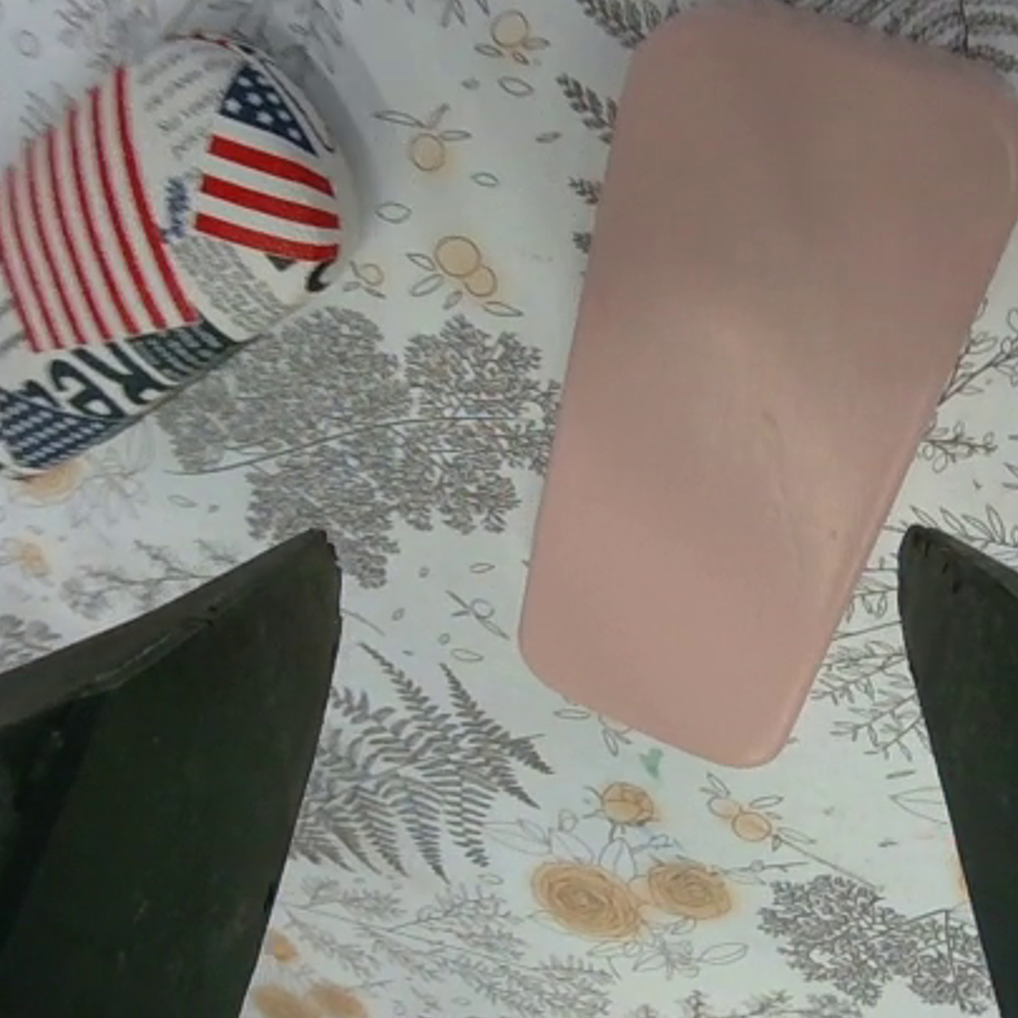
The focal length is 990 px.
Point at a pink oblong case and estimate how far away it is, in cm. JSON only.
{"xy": [820, 177], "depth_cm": 16.3}
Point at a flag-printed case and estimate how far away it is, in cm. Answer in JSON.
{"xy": [182, 209], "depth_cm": 19.9}
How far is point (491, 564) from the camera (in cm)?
27.0
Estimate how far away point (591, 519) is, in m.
0.212
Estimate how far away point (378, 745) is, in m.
0.327
